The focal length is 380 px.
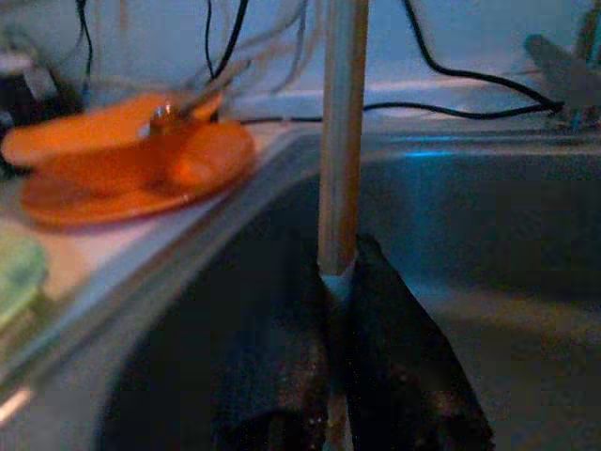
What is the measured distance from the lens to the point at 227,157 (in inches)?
13.78

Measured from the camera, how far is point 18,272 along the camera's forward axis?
224 millimetres

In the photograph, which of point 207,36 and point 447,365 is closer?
point 447,365

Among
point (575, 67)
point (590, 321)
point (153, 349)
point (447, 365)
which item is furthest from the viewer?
point (590, 321)

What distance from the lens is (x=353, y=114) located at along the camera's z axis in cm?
7.1

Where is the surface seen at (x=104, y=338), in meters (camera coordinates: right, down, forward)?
(-0.095, 0.055, 0.180)

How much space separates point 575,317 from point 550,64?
218 millimetres

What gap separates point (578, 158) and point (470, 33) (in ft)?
0.473

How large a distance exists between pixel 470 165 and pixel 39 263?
327 millimetres

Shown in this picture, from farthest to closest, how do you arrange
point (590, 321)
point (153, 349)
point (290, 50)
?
point (290, 50), point (590, 321), point (153, 349)

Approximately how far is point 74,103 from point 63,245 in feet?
1.361

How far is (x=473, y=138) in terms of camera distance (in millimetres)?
326

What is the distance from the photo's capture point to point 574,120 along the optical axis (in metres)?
0.304

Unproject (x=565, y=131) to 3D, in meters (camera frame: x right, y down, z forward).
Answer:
(0.221, -0.079, 0.308)

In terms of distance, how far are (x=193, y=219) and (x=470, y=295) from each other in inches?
10.63

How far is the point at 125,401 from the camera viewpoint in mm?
164

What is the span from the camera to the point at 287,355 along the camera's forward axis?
0.058 m

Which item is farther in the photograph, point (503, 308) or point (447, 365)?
point (503, 308)

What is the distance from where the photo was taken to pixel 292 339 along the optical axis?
60 millimetres

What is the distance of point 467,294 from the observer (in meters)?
0.364

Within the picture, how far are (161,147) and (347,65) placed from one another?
0.874 feet

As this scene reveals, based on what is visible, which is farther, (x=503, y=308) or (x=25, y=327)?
(x=503, y=308)

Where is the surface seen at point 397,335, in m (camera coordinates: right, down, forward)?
(0.016, 0.018, 0.061)
